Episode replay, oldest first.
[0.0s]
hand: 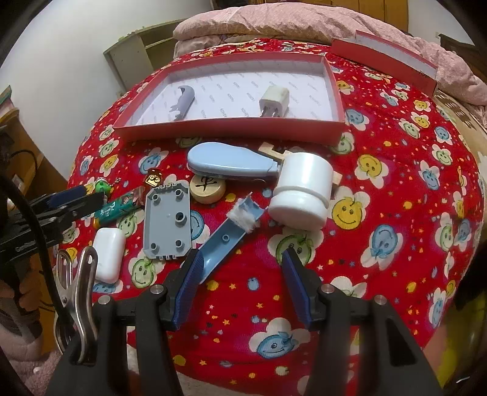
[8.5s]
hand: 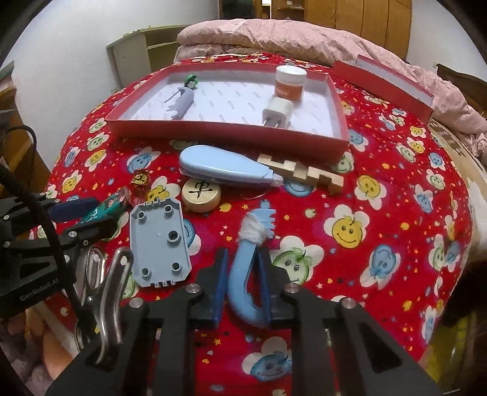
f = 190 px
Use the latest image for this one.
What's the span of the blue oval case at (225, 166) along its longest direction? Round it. In real life, the blue oval case at (225, 166) is about 0.08 metres long.
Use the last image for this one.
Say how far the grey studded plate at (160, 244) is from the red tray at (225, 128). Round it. From the grey studded plate at (160, 244) to the red tray at (225, 128) it is 0.11 metres.
